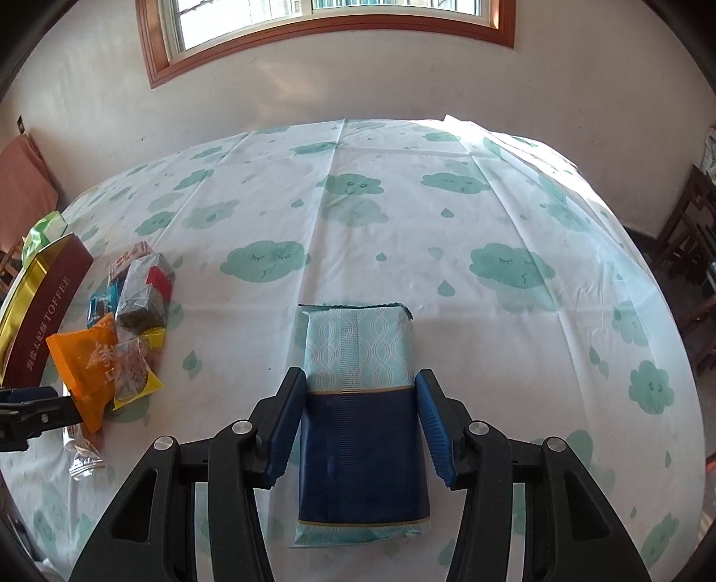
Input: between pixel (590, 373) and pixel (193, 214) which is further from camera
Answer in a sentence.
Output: Given pixel (590, 373) and pixel (193, 214), the farther one from the lens is pixel (193, 214).
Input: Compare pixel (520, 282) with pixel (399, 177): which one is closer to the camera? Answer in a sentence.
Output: Between pixel (520, 282) and pixel (399, 177), the one closer to the camera is pixel (520, 282).
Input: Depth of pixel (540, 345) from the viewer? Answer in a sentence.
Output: Seen from the camera, pixel (540, 345) lies at a depth of 14.1 centimeters.
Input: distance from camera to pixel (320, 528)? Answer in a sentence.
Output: From the lens, pixel (320, 528) is about 7.6 centimeters away.
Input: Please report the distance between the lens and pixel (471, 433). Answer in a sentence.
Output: As far as I can tell, pixel (471, 433) is 7.2 centimeters from the camera.
